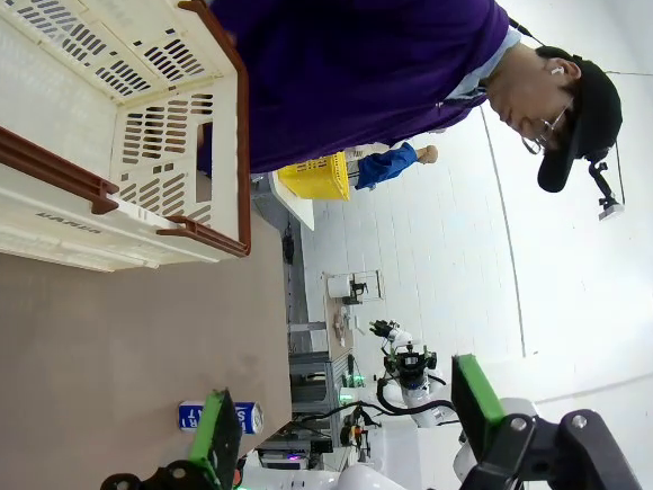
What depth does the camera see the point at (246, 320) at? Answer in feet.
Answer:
3.1 ft.
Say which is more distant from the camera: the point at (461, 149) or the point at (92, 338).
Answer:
The point at (461, 149).
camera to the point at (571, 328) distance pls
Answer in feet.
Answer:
12.3 ft.
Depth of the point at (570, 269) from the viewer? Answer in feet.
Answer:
12.7 ft.
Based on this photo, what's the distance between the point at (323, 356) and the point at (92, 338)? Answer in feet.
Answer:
8.6 ft.
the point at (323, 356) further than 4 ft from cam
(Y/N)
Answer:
Y.
